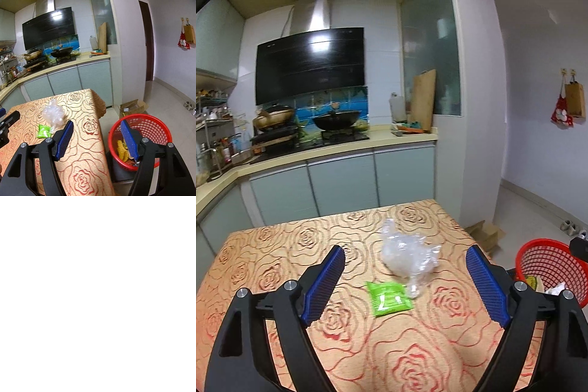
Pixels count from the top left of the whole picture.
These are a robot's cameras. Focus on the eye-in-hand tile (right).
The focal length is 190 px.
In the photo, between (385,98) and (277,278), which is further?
(385,98)

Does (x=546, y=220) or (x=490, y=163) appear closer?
(x=490, y=163)

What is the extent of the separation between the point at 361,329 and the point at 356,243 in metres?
0.19

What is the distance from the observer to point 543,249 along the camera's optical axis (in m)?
0.32

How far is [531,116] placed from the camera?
4.873 feet

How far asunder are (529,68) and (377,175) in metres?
2.04

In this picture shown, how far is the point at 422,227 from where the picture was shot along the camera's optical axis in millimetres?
411

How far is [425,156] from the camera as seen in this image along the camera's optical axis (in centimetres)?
108.3

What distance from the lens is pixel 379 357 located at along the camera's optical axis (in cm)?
16.2

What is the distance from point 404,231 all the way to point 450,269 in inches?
5.61

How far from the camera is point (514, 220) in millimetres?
1458

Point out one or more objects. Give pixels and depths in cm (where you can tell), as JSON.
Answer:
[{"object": "crumpled clear plastic bag", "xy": [407, 253]}, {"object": "green packet", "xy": [389, 298], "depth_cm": 23.2}, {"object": "worktop", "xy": [254, 271], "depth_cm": 28.8}]

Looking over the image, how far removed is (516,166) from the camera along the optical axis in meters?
1.90

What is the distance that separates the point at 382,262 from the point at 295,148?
0.95 m

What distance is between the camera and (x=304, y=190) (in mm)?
927

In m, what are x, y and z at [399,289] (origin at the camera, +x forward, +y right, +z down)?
(0.249, 0.010, 0.138)

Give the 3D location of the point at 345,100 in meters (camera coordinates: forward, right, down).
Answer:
(1.293, -0.369, -0.749)

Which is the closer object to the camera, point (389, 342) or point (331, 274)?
point (331, 274)
